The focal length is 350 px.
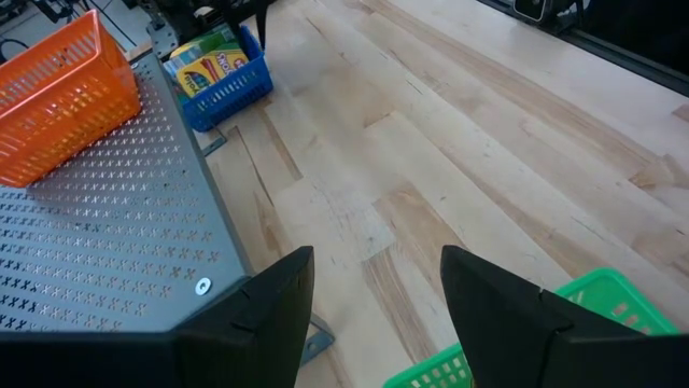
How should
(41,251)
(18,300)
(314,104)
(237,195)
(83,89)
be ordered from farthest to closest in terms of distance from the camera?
1. (314,104)
2. (237,195)
3. (83,89)
4. (41,251)
5. (18,300)

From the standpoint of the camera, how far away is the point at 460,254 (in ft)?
0.317

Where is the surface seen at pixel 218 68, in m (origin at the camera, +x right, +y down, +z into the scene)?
(-0.176, -0.175, 0.471)

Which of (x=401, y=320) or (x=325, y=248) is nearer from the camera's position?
(x=401, y=320)

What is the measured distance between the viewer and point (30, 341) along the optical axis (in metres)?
0.034

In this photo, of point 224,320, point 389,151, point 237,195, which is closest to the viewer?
point 224,320

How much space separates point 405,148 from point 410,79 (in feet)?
0.353

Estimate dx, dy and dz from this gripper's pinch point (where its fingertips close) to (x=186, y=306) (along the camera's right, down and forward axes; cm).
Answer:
(-9.2, 3.6, 6.7)

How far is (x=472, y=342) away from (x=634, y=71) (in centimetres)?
37.2

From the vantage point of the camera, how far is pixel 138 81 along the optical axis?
0.337 metres

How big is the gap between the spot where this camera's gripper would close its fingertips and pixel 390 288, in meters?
0.189

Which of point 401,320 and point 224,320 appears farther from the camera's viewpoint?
point 401,320

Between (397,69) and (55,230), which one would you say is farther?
(397,69)

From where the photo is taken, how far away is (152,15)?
63.5 cm

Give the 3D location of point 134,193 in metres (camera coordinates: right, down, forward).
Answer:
(-0.150, -0.003, 0.243)

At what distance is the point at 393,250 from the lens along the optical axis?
1.003ft

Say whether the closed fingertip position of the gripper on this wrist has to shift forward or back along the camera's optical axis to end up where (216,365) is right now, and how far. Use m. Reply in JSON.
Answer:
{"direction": "back", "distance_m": 0.066}

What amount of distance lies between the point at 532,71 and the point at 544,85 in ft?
0.082

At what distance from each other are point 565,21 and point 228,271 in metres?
0.426

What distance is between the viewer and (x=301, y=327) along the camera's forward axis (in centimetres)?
8.8

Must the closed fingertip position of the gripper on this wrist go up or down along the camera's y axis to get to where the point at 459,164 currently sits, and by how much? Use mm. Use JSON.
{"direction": "up", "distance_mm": 51}

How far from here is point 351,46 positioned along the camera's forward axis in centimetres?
49.5

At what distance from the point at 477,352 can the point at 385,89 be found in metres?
0.378

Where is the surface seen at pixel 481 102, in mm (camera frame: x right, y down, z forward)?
(141, -99, 364)

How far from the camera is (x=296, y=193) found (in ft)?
1.241

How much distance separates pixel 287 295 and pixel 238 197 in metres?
0.348

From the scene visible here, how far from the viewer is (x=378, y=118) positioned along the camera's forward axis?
40.1cm
